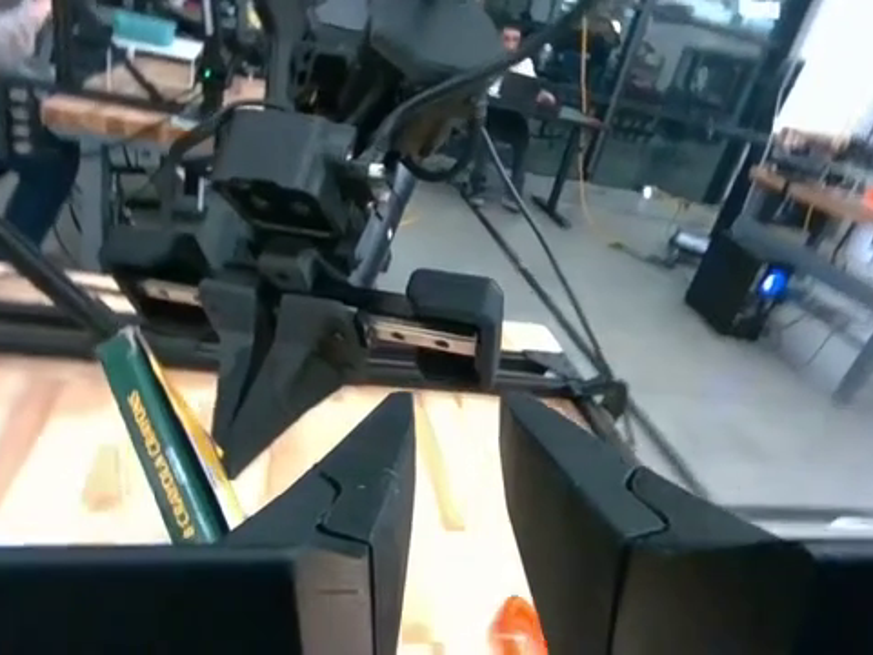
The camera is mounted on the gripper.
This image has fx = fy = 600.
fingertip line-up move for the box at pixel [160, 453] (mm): 73 left / 25 down
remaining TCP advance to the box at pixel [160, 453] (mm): 29
